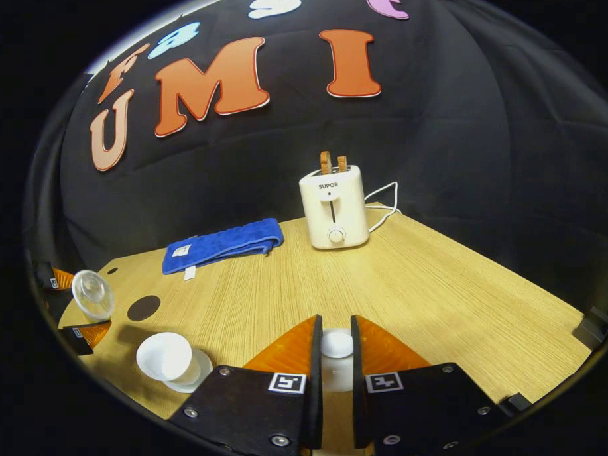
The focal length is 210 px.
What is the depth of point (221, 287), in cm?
35.7
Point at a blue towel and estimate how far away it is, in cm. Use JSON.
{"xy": [247, 240], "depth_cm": 50.2}
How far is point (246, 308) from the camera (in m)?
0.291
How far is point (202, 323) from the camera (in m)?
0.252
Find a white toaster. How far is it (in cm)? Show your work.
Location: (333, 191)
Endpoints: (304, 212), (364, 203)
Size in the image = √((364 − 304)² + (212 − 203)²) = 61 px
Actual size ≈ 12.2 cm
Depth = focal length × actual size / size in the image = 210 × 12.2 / 61 = 42.0 cm
